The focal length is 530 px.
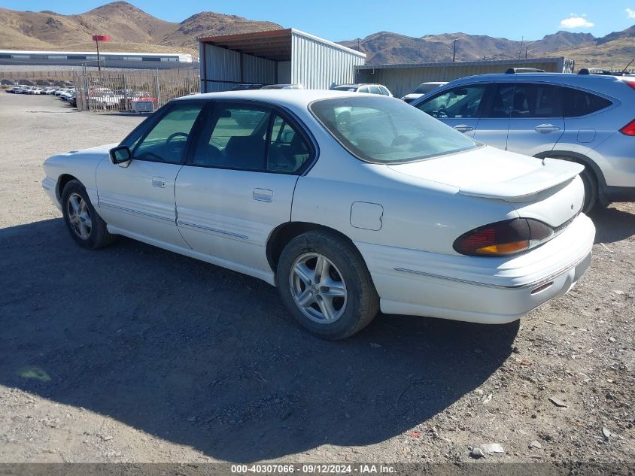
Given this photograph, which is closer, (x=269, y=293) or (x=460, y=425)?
(x=460, y=425)

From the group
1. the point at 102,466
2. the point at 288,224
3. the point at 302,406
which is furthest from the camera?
the point at 288,224

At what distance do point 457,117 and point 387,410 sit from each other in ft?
16.6

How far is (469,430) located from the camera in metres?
2.69

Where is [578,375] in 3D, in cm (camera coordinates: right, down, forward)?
(154, 82, 316)

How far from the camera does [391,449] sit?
101 inches

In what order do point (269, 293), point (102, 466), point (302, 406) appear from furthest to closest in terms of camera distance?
point (269, 293), point (302, 406), point (102, 466)

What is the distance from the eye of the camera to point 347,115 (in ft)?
12.4

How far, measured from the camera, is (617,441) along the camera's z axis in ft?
8.48

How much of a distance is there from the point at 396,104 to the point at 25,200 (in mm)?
5789

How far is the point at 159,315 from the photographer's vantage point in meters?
3.98

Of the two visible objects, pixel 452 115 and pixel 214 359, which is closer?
pixel 214 359

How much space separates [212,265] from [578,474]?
343 centimetres

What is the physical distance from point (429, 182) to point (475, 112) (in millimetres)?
4227

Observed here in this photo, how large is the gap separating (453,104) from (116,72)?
30490mm

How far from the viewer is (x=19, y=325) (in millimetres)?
3821

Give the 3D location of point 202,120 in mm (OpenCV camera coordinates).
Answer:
(-917, -938, 4265)

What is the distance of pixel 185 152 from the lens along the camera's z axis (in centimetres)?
427

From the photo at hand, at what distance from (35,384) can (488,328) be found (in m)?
2.92

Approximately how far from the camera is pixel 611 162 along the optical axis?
19.1ft

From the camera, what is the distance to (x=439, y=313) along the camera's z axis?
3.09 metres

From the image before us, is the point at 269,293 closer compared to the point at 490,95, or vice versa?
the point at 269,293

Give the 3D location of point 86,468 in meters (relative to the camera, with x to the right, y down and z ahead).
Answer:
(-1.06, 1.06, 2.45)
